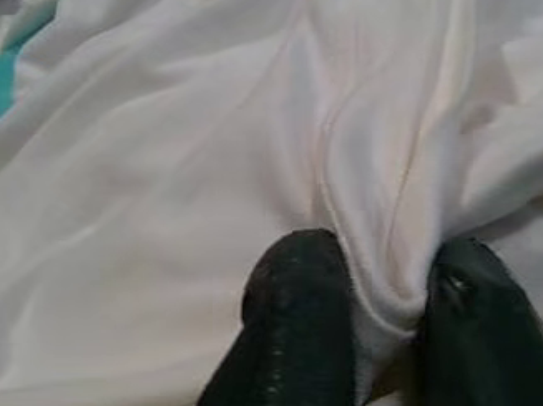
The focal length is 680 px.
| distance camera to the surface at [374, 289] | 8.2 cm |
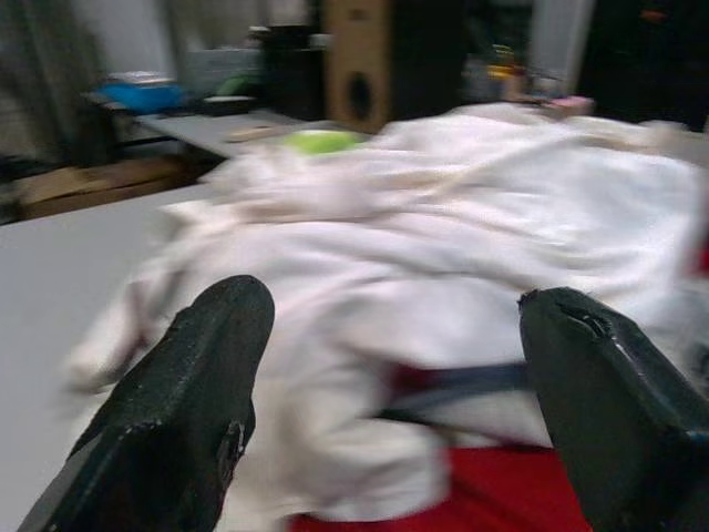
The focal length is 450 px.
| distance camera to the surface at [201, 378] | 6.6 cm |
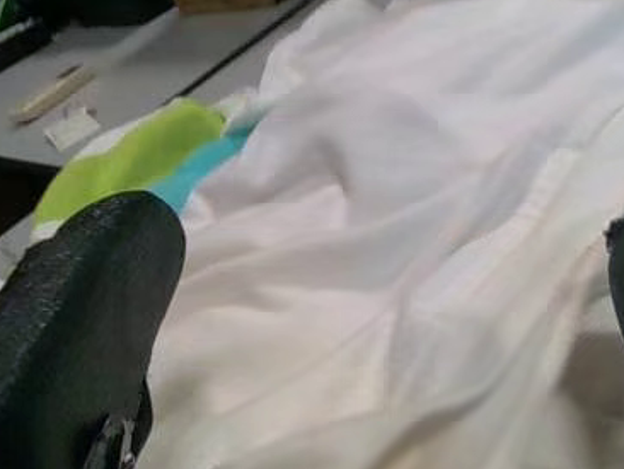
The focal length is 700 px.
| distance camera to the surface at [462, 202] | 15.7 cm |
